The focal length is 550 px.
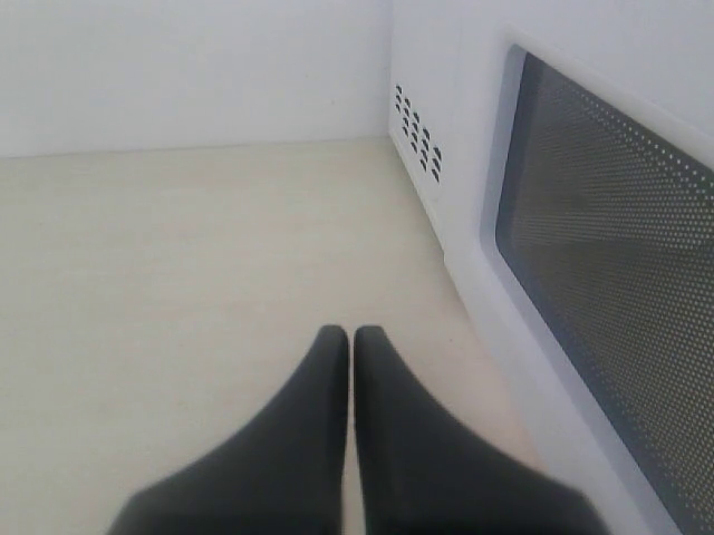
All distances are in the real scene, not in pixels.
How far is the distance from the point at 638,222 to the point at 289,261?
0.305m

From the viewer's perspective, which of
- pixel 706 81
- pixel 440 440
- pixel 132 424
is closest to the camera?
pixel 440 440

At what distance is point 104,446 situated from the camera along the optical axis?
31.6cm

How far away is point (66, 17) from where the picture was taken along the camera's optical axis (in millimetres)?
554

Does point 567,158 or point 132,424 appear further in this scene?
point 132,424

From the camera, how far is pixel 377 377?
9.0 cm

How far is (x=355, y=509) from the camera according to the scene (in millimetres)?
287

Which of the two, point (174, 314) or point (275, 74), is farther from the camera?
point (275, 74)

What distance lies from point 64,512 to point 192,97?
0.449 metres

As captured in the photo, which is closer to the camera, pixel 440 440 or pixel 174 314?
pixel 440 440

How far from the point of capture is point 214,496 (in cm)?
5.5

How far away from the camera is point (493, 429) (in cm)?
32.2

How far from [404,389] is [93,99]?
24.51 inches

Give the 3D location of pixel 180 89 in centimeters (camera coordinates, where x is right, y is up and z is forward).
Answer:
(-19.3, 16.9, 60.9)

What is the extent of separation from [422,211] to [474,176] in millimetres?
166

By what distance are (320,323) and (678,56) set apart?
0.937 feet

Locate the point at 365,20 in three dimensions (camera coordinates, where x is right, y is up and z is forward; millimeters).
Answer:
(11, 239, 592)

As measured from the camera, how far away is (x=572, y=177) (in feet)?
0.831

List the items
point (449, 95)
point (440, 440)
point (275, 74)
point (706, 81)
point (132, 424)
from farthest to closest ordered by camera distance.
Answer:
point (275, 74) > point (449, 95) > point (132, 424) > point (706, 81) > point (440, 440)

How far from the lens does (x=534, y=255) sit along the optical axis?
0.299 metres

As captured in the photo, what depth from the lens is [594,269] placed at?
0.242 meters

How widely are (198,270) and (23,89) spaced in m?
0.318

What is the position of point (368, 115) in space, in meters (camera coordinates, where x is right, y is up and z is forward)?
(0.016, 0.152, 0.655)
